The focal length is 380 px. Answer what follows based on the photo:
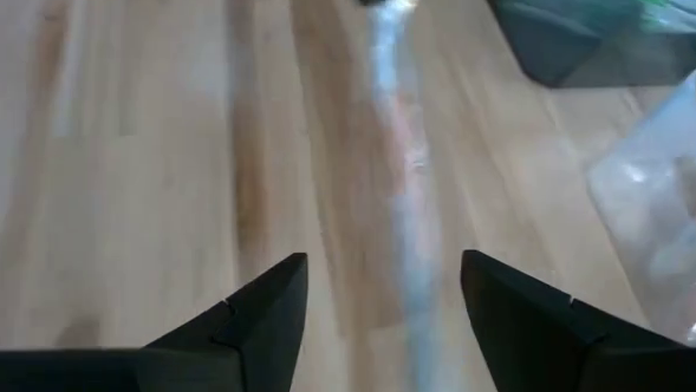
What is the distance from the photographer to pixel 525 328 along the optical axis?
0.241 feet

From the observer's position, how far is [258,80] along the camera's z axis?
9.24 inches

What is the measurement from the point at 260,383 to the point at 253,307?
13 mm

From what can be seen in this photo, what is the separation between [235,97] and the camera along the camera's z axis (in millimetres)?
226

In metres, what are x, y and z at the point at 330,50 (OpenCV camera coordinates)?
(-0.012, -0.098, 0.258)

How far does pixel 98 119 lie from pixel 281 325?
0.604 feet

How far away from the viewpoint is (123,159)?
0.196m

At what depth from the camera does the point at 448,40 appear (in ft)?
0.939

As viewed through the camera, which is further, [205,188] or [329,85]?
[329,85]

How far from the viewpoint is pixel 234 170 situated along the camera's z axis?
8.08 inches

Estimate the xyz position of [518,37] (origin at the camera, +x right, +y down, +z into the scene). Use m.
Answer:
(0.128, -0.119, 0.285)

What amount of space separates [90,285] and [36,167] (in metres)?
0.068

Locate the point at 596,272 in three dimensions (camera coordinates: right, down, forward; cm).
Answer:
(14.7, 4.5, 22.2)

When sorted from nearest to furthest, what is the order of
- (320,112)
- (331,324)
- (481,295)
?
(481,295), (331,324), (320,112)

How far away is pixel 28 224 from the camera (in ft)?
0.570

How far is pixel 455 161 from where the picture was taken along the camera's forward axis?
0.779ft

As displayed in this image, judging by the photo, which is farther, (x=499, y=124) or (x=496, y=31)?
(x=496, y=31)

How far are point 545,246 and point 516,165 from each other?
5.5 centimetres

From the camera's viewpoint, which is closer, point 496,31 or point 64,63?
point 64,63

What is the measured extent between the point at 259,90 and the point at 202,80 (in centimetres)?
3.3

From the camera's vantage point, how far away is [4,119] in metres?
0.193

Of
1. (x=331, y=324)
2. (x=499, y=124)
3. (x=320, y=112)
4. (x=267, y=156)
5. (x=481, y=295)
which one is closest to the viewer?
(x=481, y=295)

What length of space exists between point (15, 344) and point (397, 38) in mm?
271
